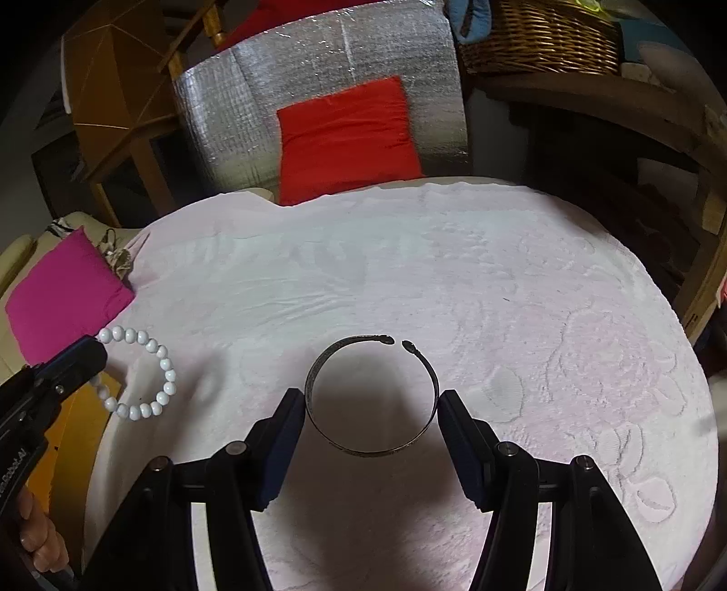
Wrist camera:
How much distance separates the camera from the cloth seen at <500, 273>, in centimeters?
Roughly 28.1 cm from the viewpoint.
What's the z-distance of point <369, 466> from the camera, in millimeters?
About 173 mm from the camera.
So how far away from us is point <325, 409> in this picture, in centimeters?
21.1 cm or so.
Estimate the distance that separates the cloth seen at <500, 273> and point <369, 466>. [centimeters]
Straight line: 23.6 cm.
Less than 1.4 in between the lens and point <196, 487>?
no
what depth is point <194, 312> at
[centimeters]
35.5 cm or so.
